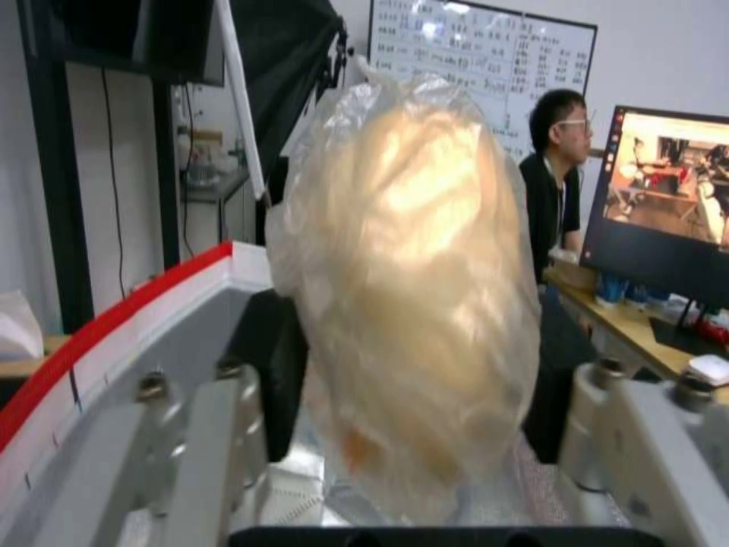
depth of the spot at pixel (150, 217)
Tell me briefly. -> 104 centimeters, roughly.
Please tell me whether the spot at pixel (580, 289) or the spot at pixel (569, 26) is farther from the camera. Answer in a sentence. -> The spot at pixel (569, 26) is further away.
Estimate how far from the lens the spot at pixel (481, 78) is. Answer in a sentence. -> It's 244 centimeters away.
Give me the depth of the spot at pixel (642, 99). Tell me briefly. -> Approximately 256 centimeters.
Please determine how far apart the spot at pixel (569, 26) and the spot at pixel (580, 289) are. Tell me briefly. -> Around 175 centimeters.
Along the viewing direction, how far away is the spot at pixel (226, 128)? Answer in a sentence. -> The spot at pixel (226, 128) sits about 226 centimeters away.
